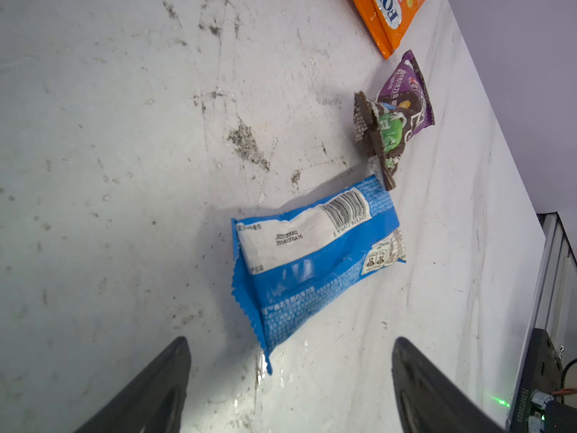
The small blue crinkly snack packet at (311, 250) lies to the gripper's right.
From the hand camera's perspective, the orange packet at (387, 15) is offset from the gripper centerline by 5 in up.
The small blue crinkly snack packet at (311, 250) appears at a camera distance of 5 in.
Along the gripper's pointing direction, the orange packet at (387, 15) lies ahead of the fingertips by 7 in.
